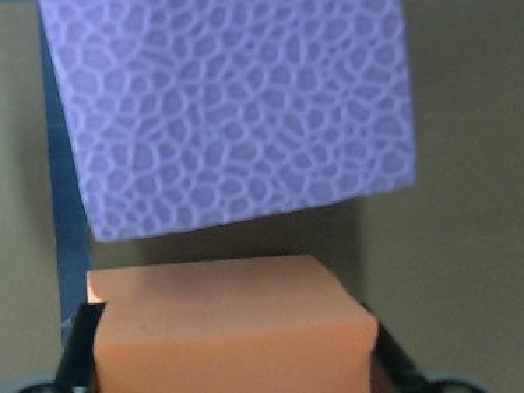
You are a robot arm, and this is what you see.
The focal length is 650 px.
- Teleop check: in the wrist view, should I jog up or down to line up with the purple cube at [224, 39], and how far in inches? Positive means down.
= -3
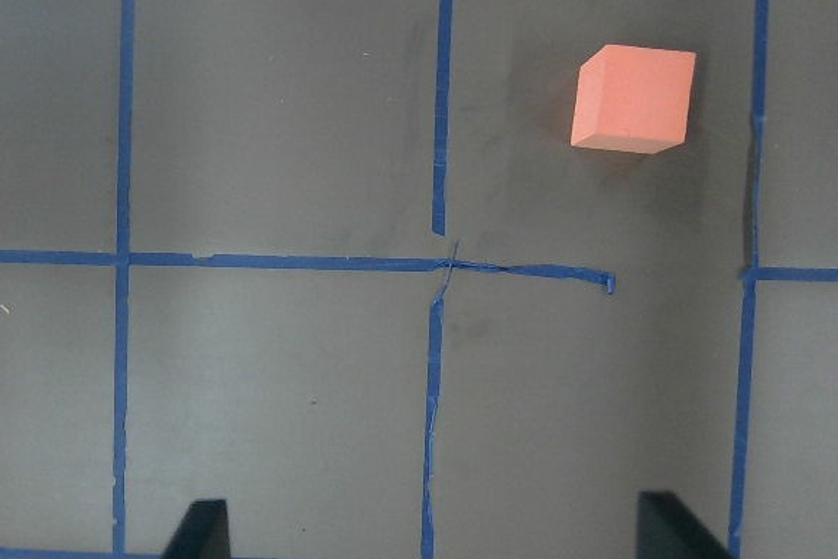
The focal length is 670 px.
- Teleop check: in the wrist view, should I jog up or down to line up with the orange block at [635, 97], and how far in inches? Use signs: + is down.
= -6
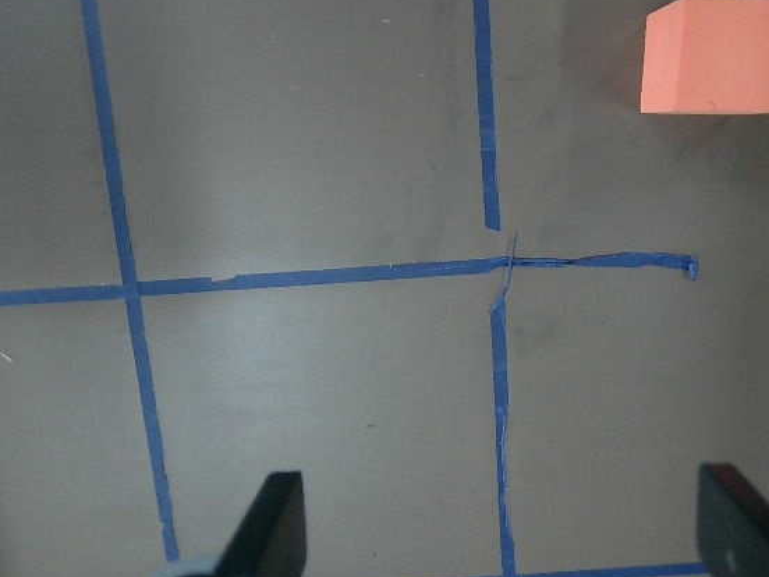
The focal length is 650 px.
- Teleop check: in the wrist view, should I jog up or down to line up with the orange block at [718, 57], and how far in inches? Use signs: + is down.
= -6
